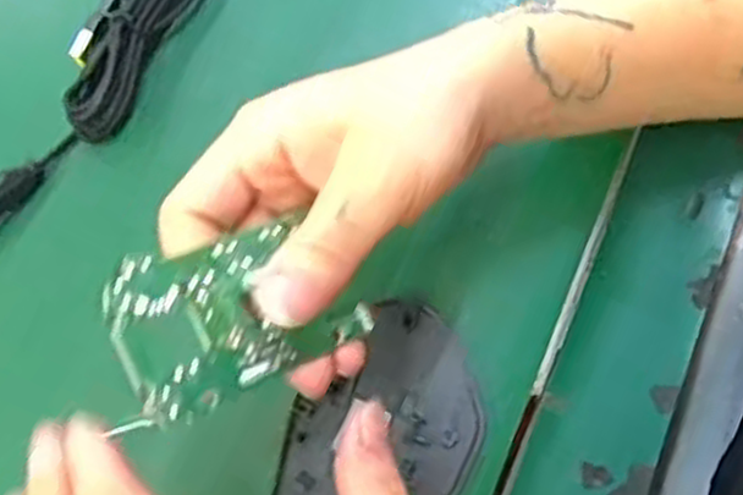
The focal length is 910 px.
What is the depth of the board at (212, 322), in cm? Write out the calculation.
Edges: (118, 361), (363, 303)
Physical span ≈ 7.4 cm
Apparent span = √((363 − 118)² + (361 − 303)²) = 252 px
Depth = focal length × physical span / apparent span = 910 × 7.4 / 252 = 26.7 cm
